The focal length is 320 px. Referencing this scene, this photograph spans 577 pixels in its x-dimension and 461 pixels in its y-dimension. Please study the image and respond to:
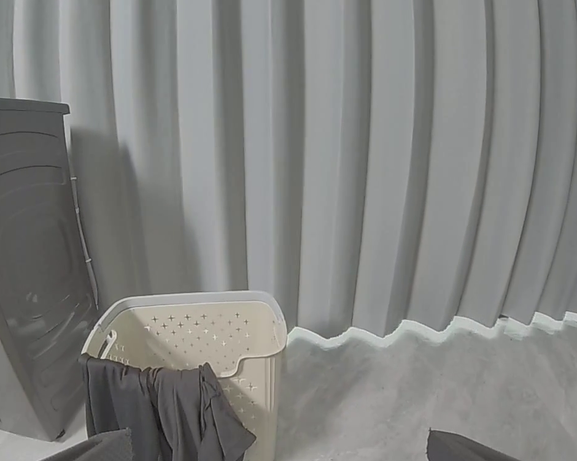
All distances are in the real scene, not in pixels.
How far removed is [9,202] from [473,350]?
4.877 ft

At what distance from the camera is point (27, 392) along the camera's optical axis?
53.8cm

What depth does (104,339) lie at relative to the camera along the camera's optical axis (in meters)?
0.58

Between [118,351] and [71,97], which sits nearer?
[118,351]

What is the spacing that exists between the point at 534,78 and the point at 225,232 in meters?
1.18

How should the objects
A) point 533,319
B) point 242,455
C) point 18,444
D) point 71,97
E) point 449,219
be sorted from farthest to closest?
point 533,319
point 449,219
point 71,97
point 18,444
point 242,455

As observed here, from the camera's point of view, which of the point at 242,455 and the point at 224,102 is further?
the point at 224,102

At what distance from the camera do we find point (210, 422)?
46.4 cm

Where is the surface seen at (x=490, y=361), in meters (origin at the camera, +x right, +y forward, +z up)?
(0.734, 0.978, -0.449)

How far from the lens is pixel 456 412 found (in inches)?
29.92

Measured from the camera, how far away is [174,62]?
0.93 metres

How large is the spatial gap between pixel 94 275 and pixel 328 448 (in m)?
0.91

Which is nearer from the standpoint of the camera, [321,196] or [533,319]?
[321,196]

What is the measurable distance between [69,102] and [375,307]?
4.068ft

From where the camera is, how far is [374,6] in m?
0.89

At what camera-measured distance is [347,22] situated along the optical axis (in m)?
0.85

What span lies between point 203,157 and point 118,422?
759 millimetres

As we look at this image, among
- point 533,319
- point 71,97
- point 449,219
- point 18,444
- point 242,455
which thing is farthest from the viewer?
point 533,319

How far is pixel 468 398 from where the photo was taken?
80.8 centimetres

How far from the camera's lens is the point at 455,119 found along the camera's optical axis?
961 mm

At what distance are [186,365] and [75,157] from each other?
0.73m

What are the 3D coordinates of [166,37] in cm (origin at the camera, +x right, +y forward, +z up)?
(-36.8, 88.9, 61.4)

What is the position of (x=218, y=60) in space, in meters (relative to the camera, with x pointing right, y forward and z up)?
(-0.194, 0.865, 0.496)
